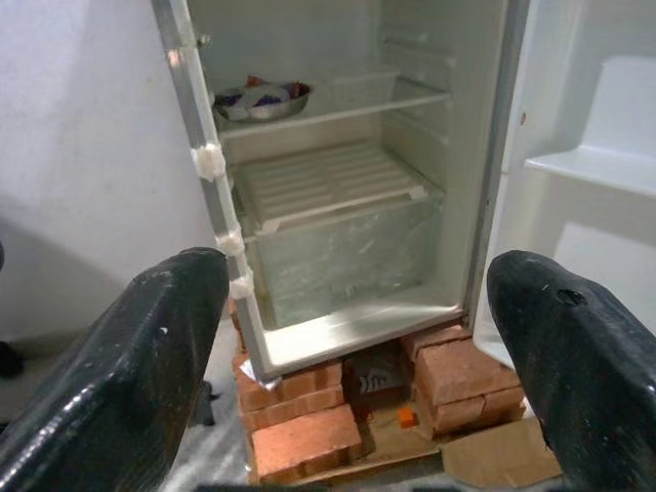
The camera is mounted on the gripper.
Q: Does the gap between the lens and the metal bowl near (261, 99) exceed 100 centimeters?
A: nope
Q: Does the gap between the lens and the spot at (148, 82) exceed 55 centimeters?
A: yep
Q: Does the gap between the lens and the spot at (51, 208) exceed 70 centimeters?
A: yep
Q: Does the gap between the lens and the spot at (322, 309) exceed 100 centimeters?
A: nope
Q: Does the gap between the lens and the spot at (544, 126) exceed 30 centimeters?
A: yep
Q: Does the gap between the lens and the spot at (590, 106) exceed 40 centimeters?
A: yep
